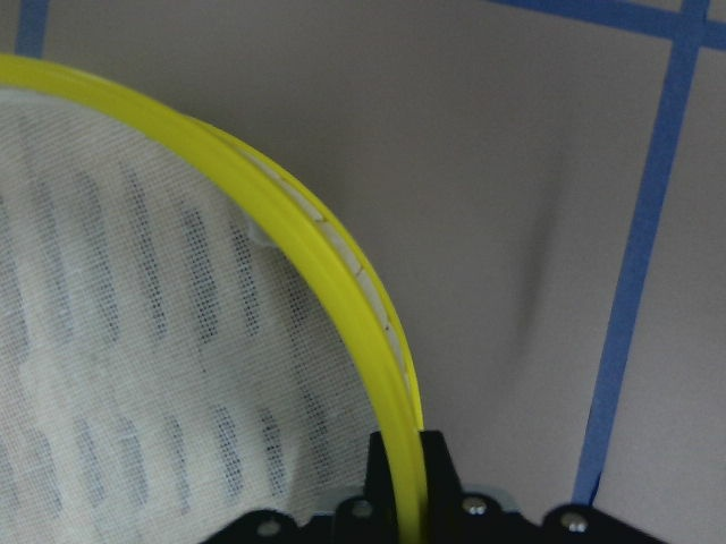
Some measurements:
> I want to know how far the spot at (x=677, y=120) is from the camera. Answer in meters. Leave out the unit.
0.190
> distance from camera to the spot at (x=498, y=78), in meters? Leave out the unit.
0.189
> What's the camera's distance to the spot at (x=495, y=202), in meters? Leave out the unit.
0.193
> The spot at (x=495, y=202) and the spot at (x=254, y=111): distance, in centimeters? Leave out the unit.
9.4
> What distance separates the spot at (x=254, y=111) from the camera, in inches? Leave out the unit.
7.5
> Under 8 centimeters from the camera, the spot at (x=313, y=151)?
no
